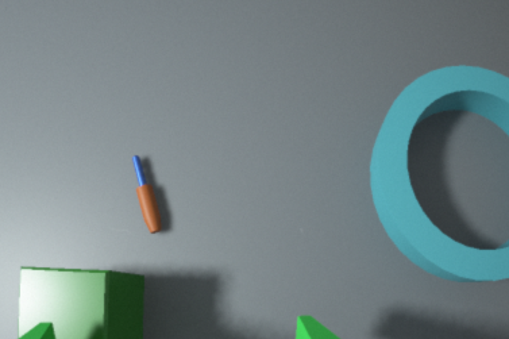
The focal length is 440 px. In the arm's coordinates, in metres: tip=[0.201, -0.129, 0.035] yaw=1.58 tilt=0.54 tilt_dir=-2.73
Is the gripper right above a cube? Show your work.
Cube: at (87, 316)
Going straight down, the gripper lands at: (201, 327)
Gap right in the picture ~ -0.038 m
Gap up in the picture ~ 0.008 m
Picture right, in the arm's axes = (cos(yaw), sin(yaw)) = (cos(1.58), sin(1.58)) = (-0.009, 1.000)
Picture up, in the arm's axes = (-sin(yaw), cos(yaw)) = (-1.000, -0.009)
Move = gap right * picture right + gap up * picture up = -0.038 * (-0.009, 1.000) + 0.008 * (-1.000, -0.009) = (-0.008, -0.038) m
Goal = tip + move = (0.201, -0.129) + (-0.008, -0.038) = (0.193, -0.167) m
Distance to move = sqrt((-0.008)**2 + (-0.038)**2) = 0.039 m
Lined up (within 0.02 m)? 0.039 >= 0.02, so no
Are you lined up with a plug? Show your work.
Plug: at (147, 199)
Going straight down, the gripper lands at: (201, 327)
Gap right in the picture ~ -0.023 m
Gap up in the picture ~ 0.064 m
Picture right, in the arm's axes = (cos(yaw), sin(yaw)) = (cos(1.58), sin(1.58)) = (-0.009, 1.000)
Picture up, in the arm's axes = (-sin(yaw), cos(yaw)) = (-1.000, -0.009)
Move = gap right * picture right + gap up * picture up = -0.023 * (-0.009, 1.000) + 0.064 * (-1.000, -0.009) = (-0.064, -0.024) m
Goal = tip + move = (0.201, -0.129) + (-0.064, -0.024) = (0.137, -0.153) m
Distance to move = sqrt((-0.064)**2 + (-0.024)**2) = 0.068 m
Lined up (within 0.02 m)? 0.068 >= 0.02, so no
